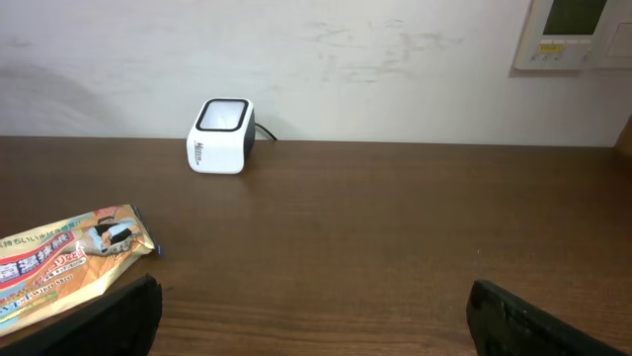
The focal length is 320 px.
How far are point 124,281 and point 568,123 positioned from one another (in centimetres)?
77.2

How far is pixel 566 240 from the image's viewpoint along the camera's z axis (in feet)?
1.232

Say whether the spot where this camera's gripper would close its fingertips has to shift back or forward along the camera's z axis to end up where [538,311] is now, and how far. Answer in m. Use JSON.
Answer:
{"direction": "back", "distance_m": 0.023}

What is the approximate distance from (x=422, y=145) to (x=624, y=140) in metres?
0.390

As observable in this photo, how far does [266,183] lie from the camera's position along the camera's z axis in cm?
48.9

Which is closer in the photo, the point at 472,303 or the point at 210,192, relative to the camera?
the point at 472,303

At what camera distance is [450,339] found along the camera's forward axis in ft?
0.868

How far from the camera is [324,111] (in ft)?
2.010

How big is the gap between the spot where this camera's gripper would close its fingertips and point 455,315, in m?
0.246

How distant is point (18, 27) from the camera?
553 mm

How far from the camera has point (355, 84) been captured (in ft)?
1.927

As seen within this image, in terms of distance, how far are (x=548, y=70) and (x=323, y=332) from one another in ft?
1.976

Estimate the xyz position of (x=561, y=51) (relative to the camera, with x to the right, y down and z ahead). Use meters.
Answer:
(0.430, -0.216, 0.550)

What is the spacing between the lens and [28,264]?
30.2 cm

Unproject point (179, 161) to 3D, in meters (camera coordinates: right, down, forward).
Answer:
(-0.231, -0.026, 0.552)

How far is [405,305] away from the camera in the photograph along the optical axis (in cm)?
29.5

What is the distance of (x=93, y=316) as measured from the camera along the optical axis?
0.067m

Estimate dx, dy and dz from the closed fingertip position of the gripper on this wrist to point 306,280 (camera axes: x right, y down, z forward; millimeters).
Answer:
(-6, 69, 226)

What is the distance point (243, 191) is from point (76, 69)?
41.7 cm

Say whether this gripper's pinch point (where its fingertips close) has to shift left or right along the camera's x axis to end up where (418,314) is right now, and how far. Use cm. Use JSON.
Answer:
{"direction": "right", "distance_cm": 9.5}

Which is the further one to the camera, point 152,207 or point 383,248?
point 152,207

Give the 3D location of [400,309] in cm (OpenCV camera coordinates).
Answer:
(8.0, 12.1, 29.1)

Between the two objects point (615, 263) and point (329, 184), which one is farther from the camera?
point (329, 184)

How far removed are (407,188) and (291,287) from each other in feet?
0.809

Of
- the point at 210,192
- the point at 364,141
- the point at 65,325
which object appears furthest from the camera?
the point at 364,141

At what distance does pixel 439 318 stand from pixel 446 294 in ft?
0.105

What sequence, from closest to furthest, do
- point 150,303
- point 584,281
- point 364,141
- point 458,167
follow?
1. point 150,303
2. point 584,281
3. point 458,167
4. point 364,141
